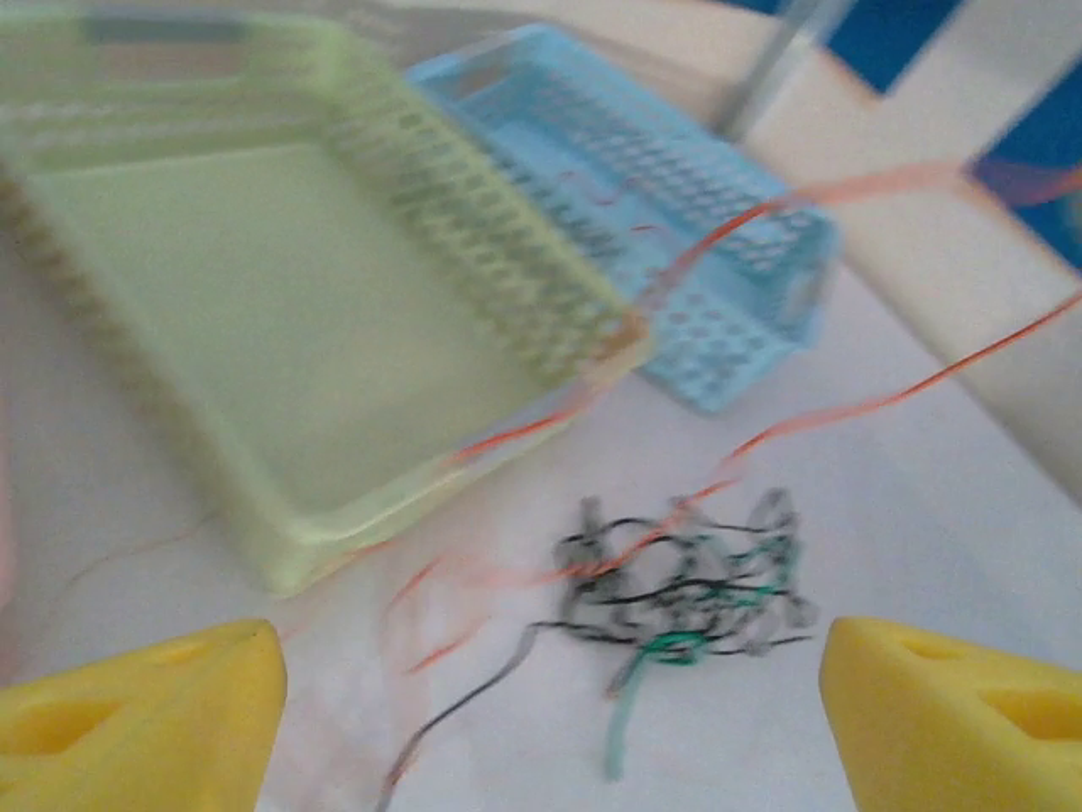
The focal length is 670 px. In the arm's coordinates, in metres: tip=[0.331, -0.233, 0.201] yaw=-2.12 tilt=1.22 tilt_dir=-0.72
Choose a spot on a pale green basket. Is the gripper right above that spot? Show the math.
Pale green basket: pixel (313, 279)
Going straight down, the gripper lands: below the picture
Offset right in the picture ≈ -0.066 m
Offset up in the picture ≈ 0.268 m
Picture right, in the arm's axes = (cos(yaw), sin(yaw)) = (cos(-2.12), sin(-2.12)) = (-0.522, -0.853)
Picture up, in the arm's axes = (-sin(yaw), cos(yaw)) = (0.853, -0.522)
Move = offset right × picture right + offset up × picture up = -0.066 × (-0.522, -0.853) + 0.268 × (0.853, -0.522) = (0.263, -0.084) m
Target = tip + move = (0.331, -0.233) + (0.263, -0.084) = (0.594, -0.317) m
Distance to move = √(0.263² + (-0.084)²) = 0.276 m
Lined up (within 0.02 m)? 0.276 ≥ 0.02, so no
